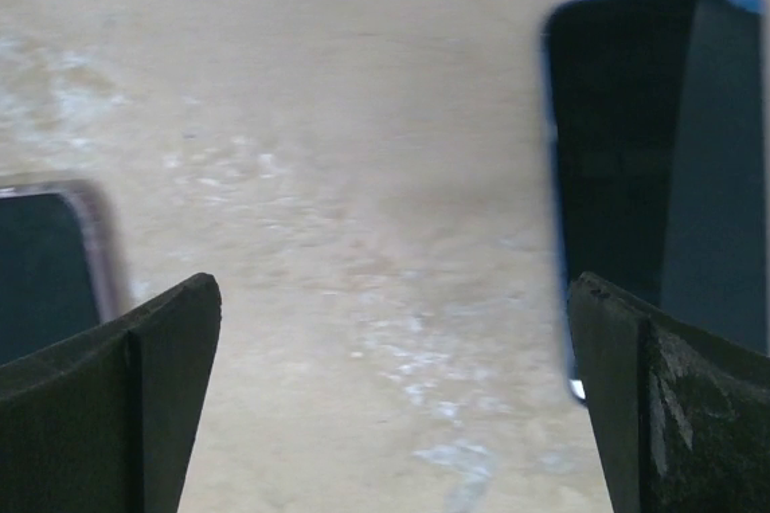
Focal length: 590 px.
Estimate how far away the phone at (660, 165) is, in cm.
19.5
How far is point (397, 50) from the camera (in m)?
0.21
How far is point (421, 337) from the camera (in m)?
0.23
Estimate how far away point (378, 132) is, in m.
0.22
